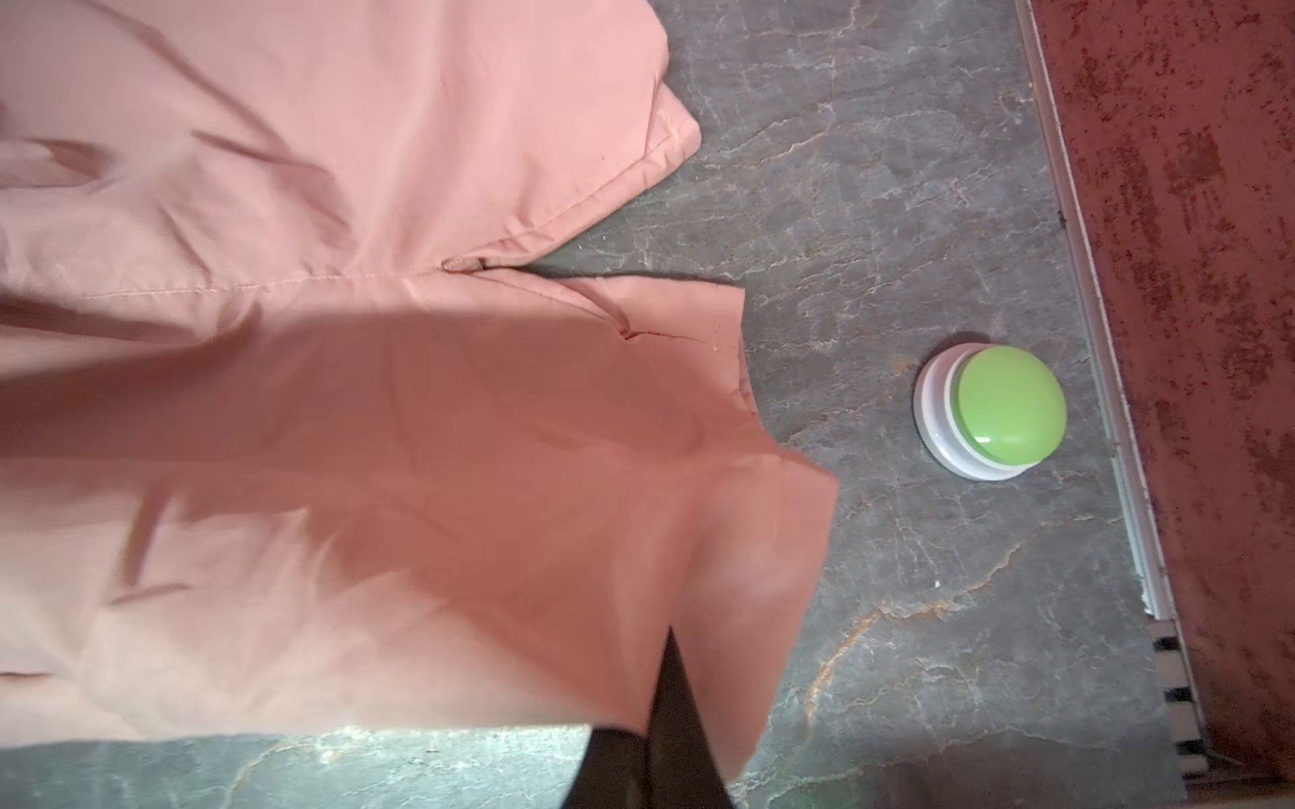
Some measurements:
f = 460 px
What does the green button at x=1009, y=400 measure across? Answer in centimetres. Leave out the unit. 6.9
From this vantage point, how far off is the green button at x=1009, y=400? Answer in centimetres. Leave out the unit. 28.0
